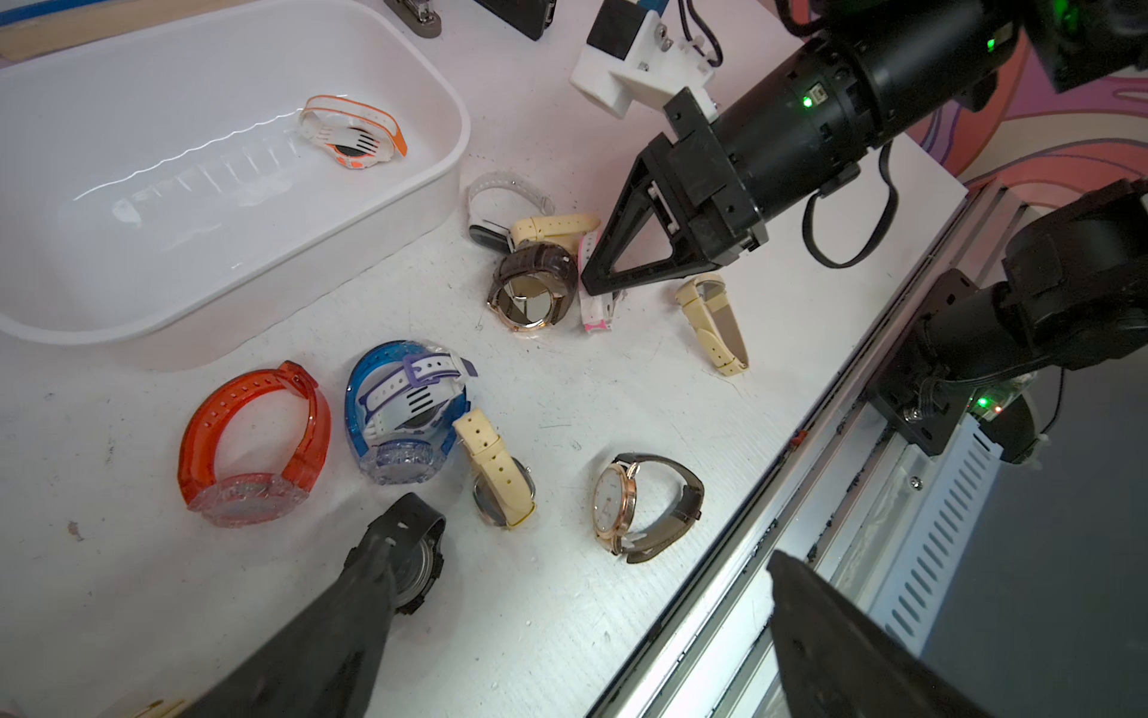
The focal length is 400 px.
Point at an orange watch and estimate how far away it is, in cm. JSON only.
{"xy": [245, 499], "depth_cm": 18.5}
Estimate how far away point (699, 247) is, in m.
0.205
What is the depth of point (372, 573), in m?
0.088
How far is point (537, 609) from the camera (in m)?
0.224
